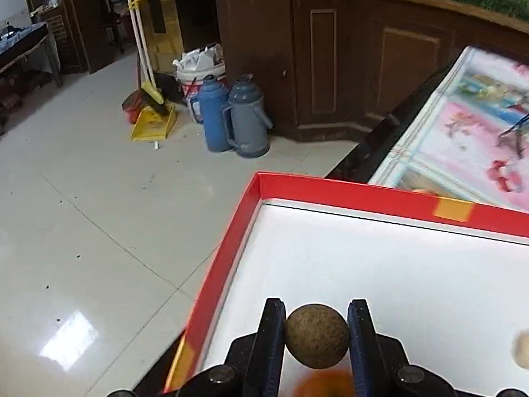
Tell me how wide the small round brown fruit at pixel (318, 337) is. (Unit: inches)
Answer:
0.9
